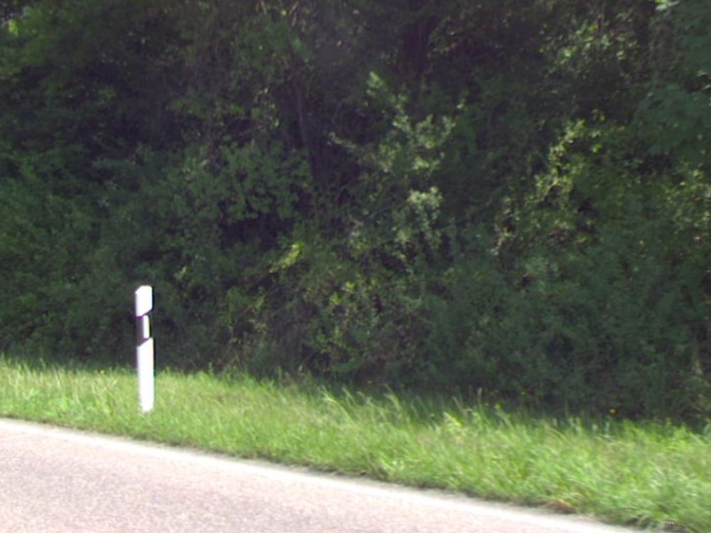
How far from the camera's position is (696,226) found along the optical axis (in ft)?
39.0

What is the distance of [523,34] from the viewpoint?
17.4m

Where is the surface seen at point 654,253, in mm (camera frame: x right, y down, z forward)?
(3095, -144, 11349)

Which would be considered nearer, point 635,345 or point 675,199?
point 635,345

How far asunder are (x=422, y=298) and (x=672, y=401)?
321 cm

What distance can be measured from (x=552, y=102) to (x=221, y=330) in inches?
201

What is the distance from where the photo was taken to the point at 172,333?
14.6 metres

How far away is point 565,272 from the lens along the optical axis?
11.9 metres

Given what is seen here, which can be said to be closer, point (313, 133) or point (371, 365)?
point (371, 365)

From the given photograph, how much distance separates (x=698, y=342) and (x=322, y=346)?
4086 mm

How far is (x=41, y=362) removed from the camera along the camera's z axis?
1449cm

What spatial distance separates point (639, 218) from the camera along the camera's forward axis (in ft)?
41.4

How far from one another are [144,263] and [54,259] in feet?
5.50

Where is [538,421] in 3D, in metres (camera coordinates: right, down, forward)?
(1.78, 1.49, 10.70)

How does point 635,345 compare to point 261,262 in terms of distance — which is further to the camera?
point 261,262

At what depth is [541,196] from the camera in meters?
13.0

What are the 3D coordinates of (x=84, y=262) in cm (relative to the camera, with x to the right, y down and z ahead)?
(-405, -5, 1541)

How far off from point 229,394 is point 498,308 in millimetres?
2965

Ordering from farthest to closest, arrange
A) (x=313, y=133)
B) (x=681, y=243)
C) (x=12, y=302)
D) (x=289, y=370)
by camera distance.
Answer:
1. (x=313, y=133)
2. (x=12, y=302)
3. (x=289, y=370)
4. (x=681, y=243)

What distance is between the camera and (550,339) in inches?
449

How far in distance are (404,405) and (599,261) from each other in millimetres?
2817

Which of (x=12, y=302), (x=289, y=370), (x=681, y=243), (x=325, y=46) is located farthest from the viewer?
(x=12, y=302)

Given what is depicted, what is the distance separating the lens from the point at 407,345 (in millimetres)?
12191
